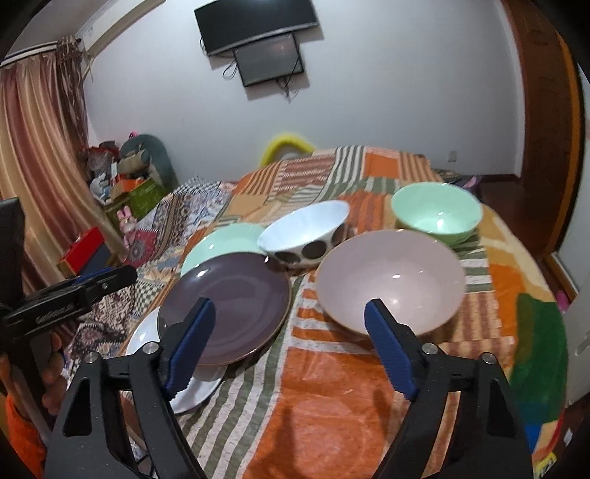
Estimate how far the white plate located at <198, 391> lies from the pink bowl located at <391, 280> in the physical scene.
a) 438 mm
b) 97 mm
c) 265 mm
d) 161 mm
c
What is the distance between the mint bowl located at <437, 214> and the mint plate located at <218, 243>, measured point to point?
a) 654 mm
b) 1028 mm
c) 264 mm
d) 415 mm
d
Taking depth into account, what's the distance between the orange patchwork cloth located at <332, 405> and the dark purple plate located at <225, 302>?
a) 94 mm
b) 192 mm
b
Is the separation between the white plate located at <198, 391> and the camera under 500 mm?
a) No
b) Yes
b
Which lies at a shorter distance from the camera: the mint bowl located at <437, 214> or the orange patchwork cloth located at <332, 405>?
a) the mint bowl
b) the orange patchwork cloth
b
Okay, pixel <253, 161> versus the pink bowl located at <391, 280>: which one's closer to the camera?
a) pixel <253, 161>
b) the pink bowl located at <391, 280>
b
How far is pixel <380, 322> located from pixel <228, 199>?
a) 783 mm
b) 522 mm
a
